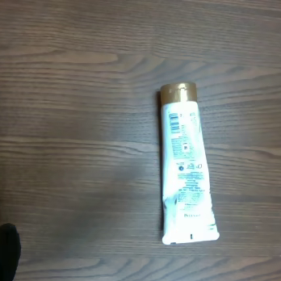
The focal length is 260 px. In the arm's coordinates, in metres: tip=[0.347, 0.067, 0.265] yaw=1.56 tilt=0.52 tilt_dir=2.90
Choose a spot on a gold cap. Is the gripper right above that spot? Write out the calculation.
Gold cap: at (179, 93)
Going straight down, the gripper lands at: (126, 179)
Offset right in the image ≈ 0.064 m
Offset up in the image ≈ 0.111 m
Image right, in the arm's axes = (cos(yaw), sin(yaw)) = (cos(1.56), sin(1.56)) = (0.011, 1.000)
Image up, in the arm's axes = (-sin(yaw), cos(yaw)) = (-1.000, 0.011)
Move = offset right × image right + offset up × image up = 0.064 × (0.011, 1.000) + 0.111 × (-1.000, 0.011) = (-0.110, 0.065) m
Goal = tip + move = (0.347, 0.067) + (-0.110, 0.065) = (0.237, 0.132) m
Distance to move = √((-0.110)² + 0.065²) = 0.128 m
Lined up (within 0.02 m)? 0.128 ≥ 0.02, so no
